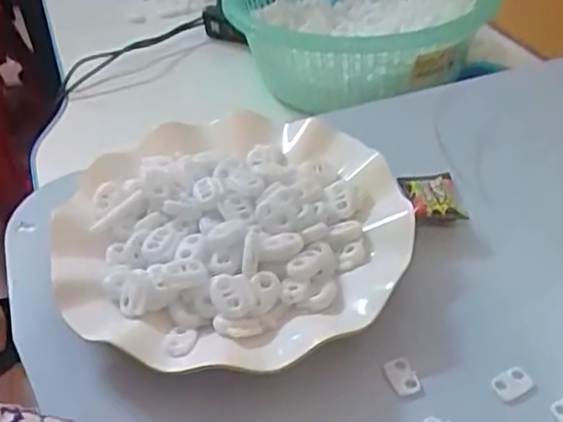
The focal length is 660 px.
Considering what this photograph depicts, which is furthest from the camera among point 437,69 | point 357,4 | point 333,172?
point 357,4

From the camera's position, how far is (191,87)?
79.1cm

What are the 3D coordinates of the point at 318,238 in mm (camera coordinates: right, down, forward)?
(19, 14, 340)

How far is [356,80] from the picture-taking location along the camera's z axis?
540 millimetres

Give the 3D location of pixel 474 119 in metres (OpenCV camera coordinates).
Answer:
(0.130, -0.062, 0.447)

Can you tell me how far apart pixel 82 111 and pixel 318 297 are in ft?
1.614

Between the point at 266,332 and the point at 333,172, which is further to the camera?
the point at 333,172

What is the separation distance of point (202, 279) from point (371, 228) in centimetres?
9.7

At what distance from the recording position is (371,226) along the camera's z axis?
356 mm

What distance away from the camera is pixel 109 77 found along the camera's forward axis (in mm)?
711

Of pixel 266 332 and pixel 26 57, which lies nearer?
pixel 266 332

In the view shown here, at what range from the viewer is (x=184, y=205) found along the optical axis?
1.197 feet

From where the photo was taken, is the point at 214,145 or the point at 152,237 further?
the point at 214,145

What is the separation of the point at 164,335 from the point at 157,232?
0.065 m

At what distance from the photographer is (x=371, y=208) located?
0.364 meters

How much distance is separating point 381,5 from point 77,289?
1.532 feet

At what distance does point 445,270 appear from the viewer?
349 millimetres

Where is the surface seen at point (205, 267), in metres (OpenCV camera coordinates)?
(-0.037, 0.028, 0.326)

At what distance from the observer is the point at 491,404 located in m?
0.289

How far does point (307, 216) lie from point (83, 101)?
431 mm

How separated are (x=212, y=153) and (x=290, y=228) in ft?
0.273

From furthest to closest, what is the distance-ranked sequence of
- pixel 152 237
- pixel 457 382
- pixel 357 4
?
pixel 357 4 → pixel 152 237 → pixel 457 382

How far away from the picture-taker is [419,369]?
0.994 feet
